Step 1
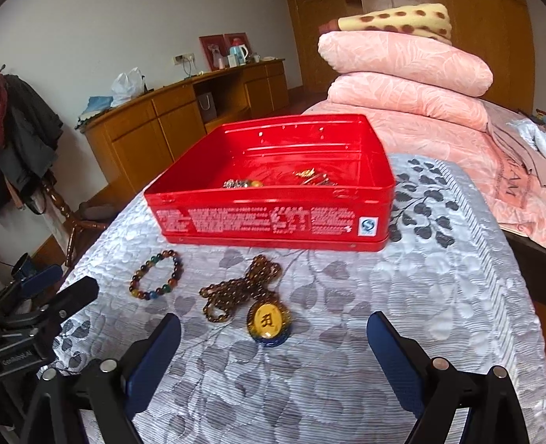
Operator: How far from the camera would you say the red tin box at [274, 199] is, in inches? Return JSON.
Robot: {"result_in": 7.8}
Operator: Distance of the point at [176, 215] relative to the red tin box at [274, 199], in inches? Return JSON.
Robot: {"result_in": 4.3}
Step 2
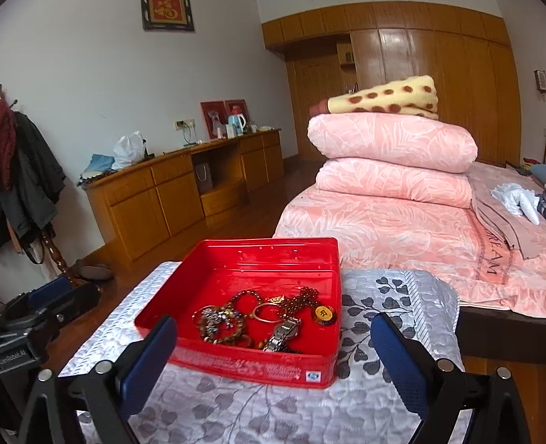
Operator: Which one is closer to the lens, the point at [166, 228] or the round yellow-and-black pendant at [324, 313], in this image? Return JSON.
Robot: {"result": "round yellow-and-black pendant at [324, 313]"}
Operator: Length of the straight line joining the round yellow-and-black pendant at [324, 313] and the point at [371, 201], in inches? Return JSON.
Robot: {"result_in": 24.9}
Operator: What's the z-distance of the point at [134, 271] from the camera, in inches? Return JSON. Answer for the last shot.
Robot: {"result_in": 57.0}
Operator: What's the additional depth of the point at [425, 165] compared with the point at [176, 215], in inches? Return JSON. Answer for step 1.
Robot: {"result_in": 3.2}
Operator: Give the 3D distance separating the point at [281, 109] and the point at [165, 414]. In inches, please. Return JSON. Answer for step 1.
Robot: {"result_in": 115.7}
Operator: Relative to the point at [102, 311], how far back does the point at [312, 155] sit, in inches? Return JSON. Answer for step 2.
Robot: {"result_in": 118.6}
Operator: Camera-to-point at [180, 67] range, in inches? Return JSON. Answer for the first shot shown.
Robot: {"result_in": 74.3}
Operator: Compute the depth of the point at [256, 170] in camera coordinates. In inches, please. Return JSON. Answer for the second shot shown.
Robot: {"result_in": 102.0}
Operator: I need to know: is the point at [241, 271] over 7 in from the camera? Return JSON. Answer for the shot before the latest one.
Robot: {"result": true}
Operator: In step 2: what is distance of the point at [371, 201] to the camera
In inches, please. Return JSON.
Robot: {"result_in": 32.8}
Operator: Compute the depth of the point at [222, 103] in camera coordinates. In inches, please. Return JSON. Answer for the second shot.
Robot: {"result_in": 104.2}
